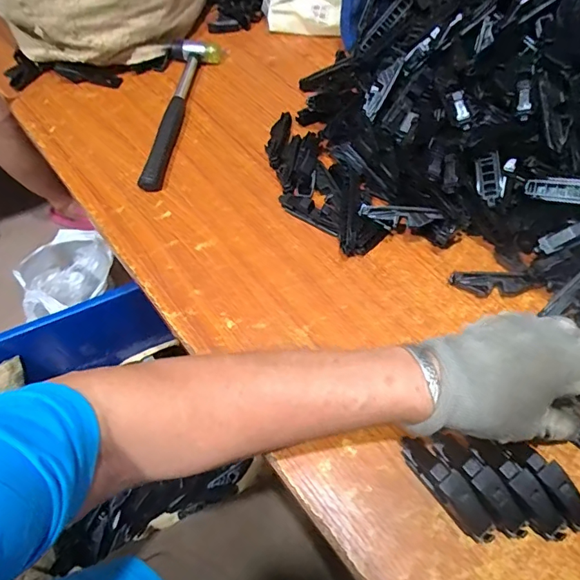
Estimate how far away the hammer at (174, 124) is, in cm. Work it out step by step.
Opposite edges: (205, 42), (138, 187)
Real span across the view ≈ 18.6 cm
Span in the image = sqrt((205 - 138)^2 + (187 - 42)^2) = 160 px
Focal length ≈ 460 px
Distance = focal length * real span / span in the image = 460 * 18.6 / 160 = 53.5 cm
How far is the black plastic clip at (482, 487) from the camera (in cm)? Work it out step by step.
Opposite edges: (438, 433), (521, 535)
Real span across the view ≈ 9.2 cm
Span in the image = sqrt((521 - 438)^2 + (535 - 433)^2) = 132 px
Distance = focal length * real span / span in the image = 460 * 9.2 / 132 = 32.1 cm
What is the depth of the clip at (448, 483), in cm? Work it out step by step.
Opposite edges: (405, 437), (491, 540)
Real span across the view ≈ 9.5 cm
Span in the image = sqrt((491 - 405)^2 + (540 - 437)^2) = 134 px
Distance = focal length * real span / span in the image = 460 * 9.5 / 134 = 32.6 cm
